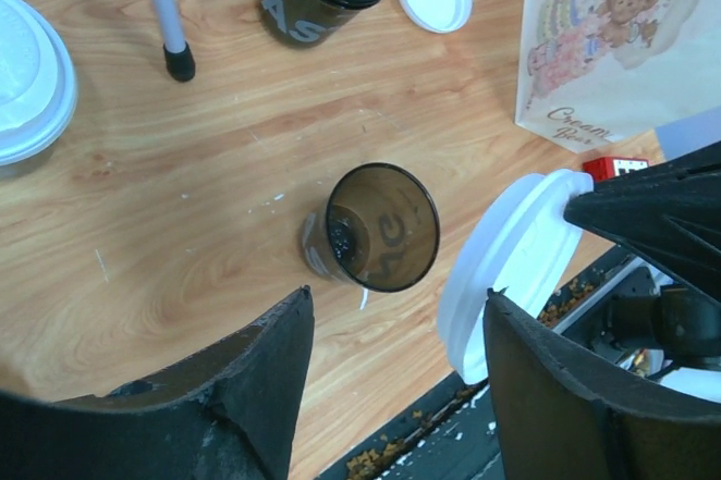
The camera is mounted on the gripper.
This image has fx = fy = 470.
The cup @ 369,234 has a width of 9.1 centimetres.
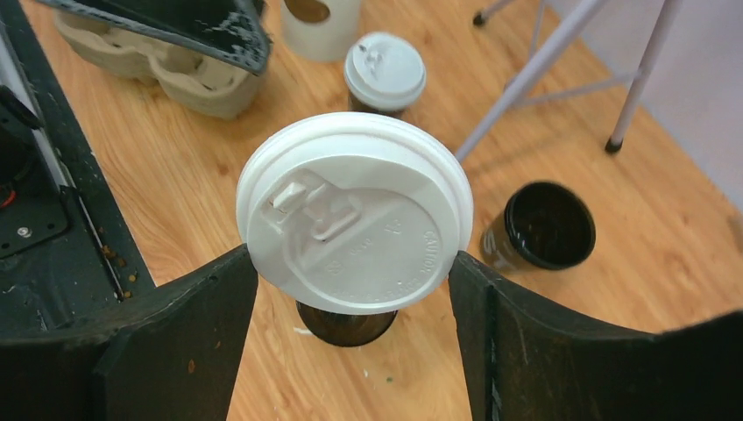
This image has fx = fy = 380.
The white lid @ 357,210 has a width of 8.5 centimetres.
